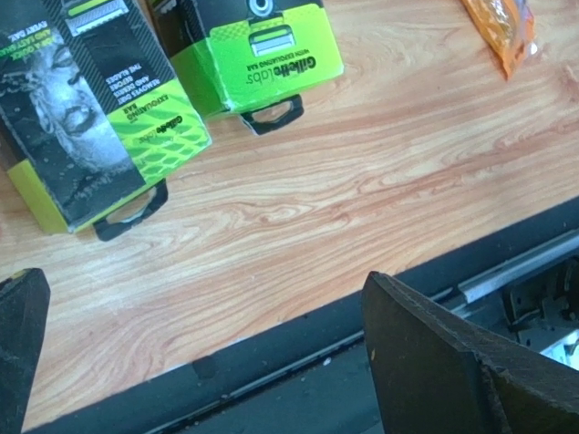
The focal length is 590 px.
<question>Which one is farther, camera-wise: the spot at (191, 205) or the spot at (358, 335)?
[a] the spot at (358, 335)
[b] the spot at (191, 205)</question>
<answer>[a] the spot at (358, 335)</answer>
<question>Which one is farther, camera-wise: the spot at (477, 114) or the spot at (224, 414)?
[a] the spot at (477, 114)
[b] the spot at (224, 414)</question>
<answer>[a] the spot at (477, 114)</answer>
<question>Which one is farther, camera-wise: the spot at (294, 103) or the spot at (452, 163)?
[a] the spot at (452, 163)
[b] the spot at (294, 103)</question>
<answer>[a] the spot at (452, 163)</answer>
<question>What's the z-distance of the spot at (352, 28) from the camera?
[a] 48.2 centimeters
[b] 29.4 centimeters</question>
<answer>[a] 48.2 centimeters</answer>
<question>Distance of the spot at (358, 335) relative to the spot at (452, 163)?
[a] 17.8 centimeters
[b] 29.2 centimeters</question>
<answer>[a] 17.8 centimeters</answer>
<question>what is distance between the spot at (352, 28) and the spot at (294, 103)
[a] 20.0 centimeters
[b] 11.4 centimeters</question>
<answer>[b] 11.4 centimeters</answer>
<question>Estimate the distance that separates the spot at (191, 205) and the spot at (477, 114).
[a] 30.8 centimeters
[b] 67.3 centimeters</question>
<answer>[a] 30.8 centimeters</answer>
